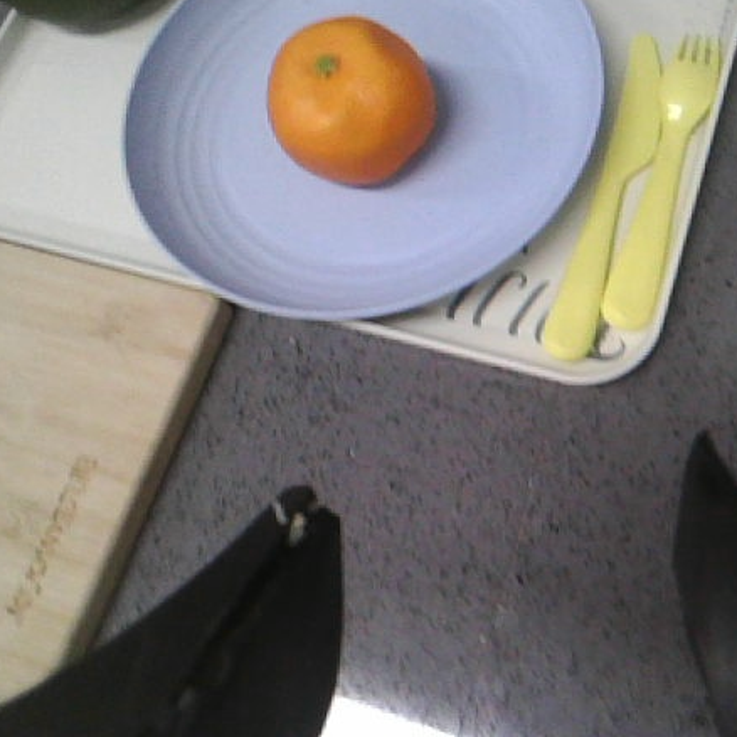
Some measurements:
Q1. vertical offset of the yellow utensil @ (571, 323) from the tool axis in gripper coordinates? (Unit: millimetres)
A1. down by 57 millimetres

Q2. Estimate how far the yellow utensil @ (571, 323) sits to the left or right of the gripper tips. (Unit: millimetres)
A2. right by 32 millimetres

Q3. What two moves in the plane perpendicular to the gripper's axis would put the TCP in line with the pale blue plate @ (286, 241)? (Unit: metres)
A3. left by 0.099 metres, then down by 0.035 metres

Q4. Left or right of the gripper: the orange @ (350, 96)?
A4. left

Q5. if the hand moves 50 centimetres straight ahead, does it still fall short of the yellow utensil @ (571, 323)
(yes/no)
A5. no

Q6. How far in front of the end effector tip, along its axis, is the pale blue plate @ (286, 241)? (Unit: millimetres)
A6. ~280 millimetres

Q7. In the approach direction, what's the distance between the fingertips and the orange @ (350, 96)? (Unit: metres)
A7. ~0.254 metres

